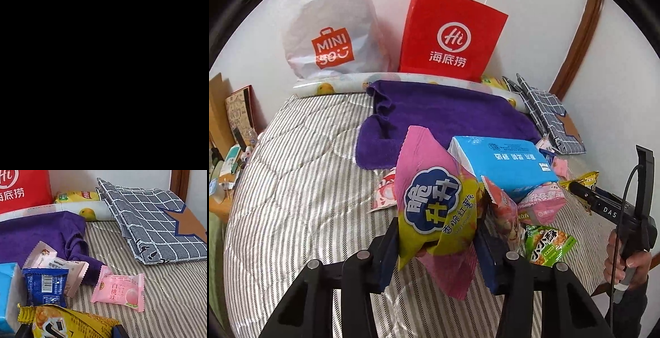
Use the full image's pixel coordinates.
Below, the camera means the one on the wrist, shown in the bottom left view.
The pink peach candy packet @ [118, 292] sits one hundred ninety-six millimetres from the camera.
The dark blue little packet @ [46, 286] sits one hundred sixty-nine millimetres from the camera.
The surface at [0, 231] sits three hundred twenty-eight millimetres from the camera.
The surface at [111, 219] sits four hundred fifteen millimetres from the camera.
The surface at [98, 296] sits two hundred millimetres from the camera.
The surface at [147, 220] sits three hundred sixty millimetres from the camera.
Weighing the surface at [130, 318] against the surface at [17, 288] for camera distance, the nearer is the surface at [17, 288].
